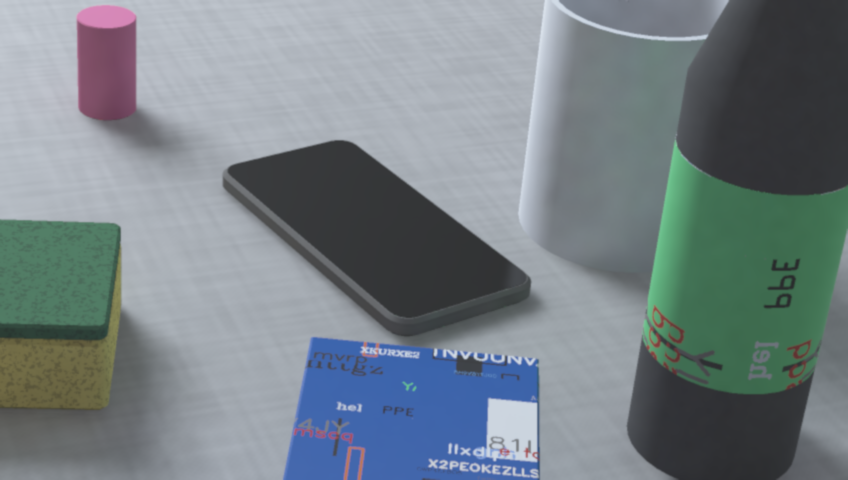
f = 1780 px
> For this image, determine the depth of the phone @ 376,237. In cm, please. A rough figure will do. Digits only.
72
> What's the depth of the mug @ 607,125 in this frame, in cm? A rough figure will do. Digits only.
70
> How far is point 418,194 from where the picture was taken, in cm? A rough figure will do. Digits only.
75
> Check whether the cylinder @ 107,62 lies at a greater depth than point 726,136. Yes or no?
yes
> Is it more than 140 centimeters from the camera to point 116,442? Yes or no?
no
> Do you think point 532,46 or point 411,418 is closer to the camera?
point 411,418
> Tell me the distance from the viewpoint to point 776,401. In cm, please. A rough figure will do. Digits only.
59
